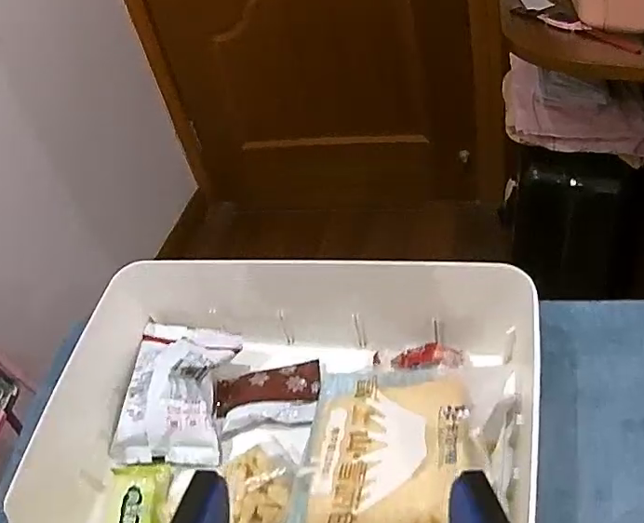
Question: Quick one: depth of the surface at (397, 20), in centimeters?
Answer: Looks like 126.8 cm.

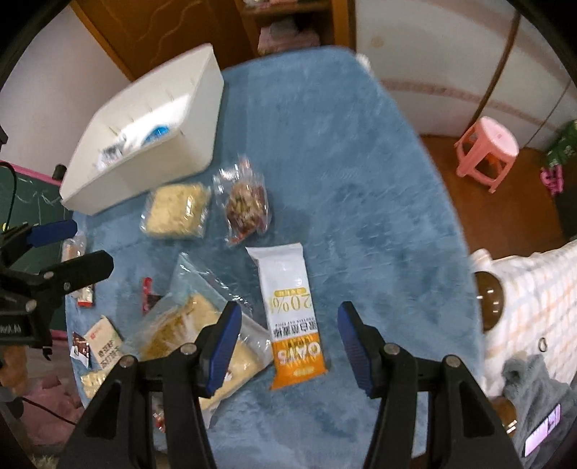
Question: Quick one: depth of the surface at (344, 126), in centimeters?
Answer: Looks like 24.0 cm.

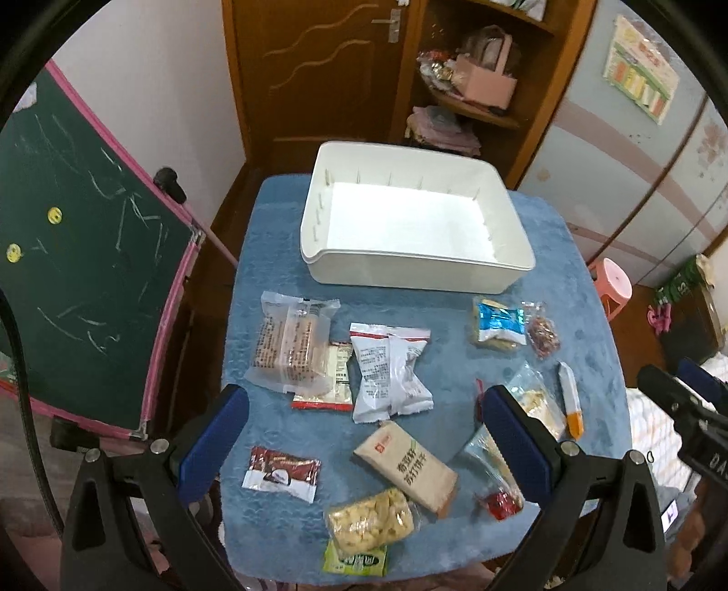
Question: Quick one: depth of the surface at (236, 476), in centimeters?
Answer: Looks like 26.5 cm.

